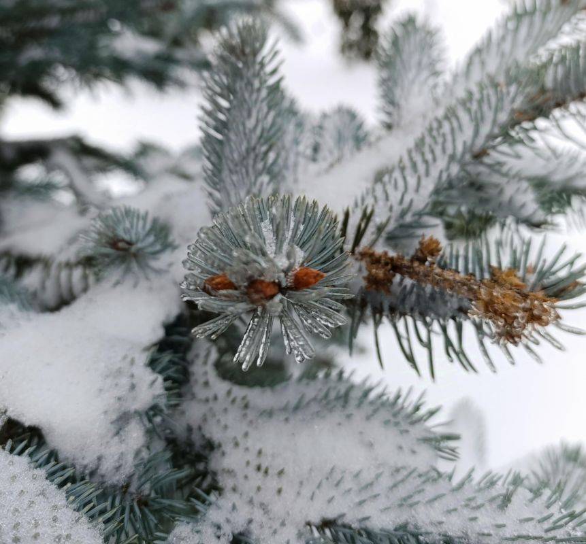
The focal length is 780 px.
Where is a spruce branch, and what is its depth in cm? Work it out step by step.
Pixel: (480, 294)
Endpoints: (359, 253), (555, 319)
Apparent span = sqrt((555 - 359)**2 + (319 - 253)**2) = 207 px
True span ~ 6.2 cm
Distance from the camera = focal length * true span / apparent span = 780 * 6.2 / 207 = 23.4 cm
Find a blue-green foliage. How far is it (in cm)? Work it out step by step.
Pixel: (242, 118)
Endpoints: (237, 204), (248, 20)
Apparent span = sqrt((248 - 237)**2 + (204 - 20)**2) = 184 px
True span ~ 6.4 cm
Distance from the camera = focal length * true span / apparent span = 780 * 6.4 / 184 = 27.1 cm
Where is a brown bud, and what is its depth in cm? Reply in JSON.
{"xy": [305, 278], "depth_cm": 19.8}
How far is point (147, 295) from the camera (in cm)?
27.8
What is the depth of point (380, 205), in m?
0.269
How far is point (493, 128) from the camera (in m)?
0.268
